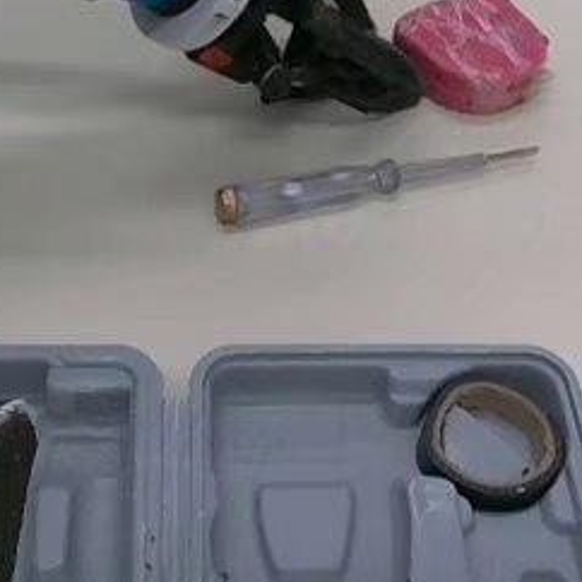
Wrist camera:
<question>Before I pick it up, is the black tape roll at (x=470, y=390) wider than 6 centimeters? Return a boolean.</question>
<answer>false</answer>
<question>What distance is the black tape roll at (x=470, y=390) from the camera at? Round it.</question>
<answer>29 centimeters</answer>
